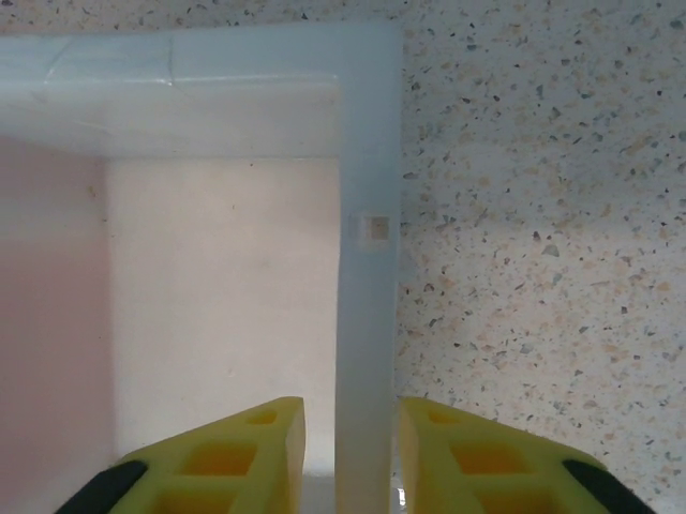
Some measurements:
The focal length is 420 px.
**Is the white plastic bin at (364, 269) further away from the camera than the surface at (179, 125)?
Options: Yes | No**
No

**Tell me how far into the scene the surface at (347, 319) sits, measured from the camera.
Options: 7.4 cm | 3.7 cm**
7.4 cm

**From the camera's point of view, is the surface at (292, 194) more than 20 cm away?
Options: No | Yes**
No

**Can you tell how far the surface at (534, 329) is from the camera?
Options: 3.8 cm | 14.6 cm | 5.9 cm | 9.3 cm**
14.6 cm

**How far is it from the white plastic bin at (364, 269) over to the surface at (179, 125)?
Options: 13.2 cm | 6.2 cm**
6.2 cm

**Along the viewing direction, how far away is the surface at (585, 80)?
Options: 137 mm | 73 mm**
137 mm

